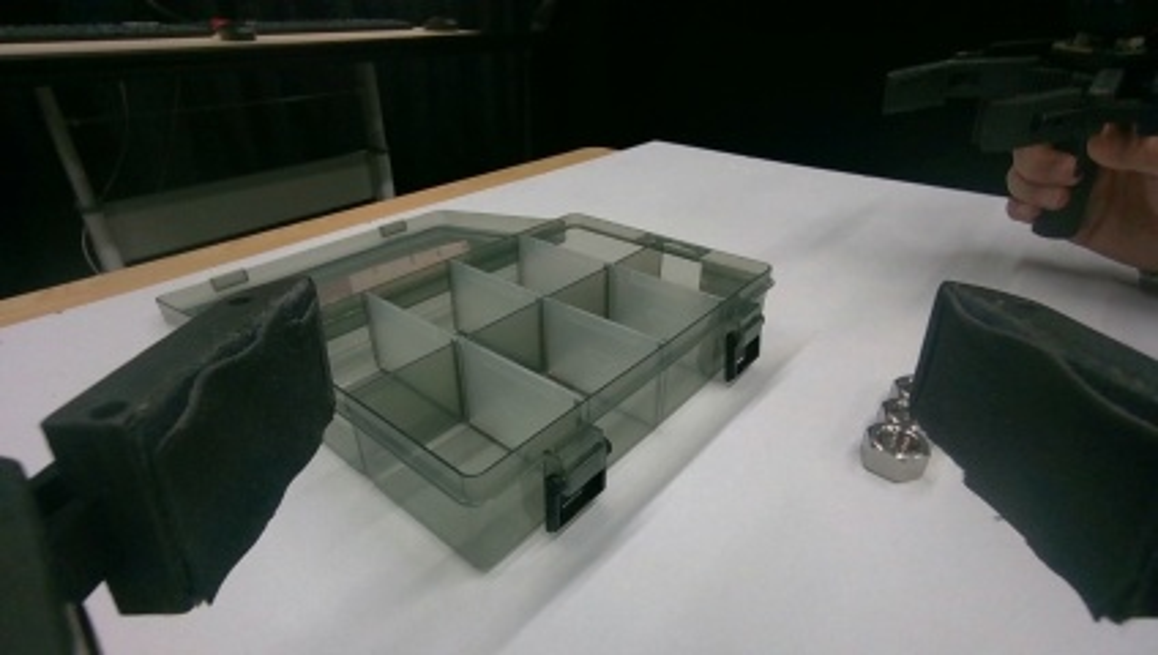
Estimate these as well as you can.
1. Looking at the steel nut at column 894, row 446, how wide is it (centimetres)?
2.4 centimetres.
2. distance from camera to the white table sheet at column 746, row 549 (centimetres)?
18.8 centimetres.
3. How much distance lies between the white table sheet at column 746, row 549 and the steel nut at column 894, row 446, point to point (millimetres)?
79 millimetres.
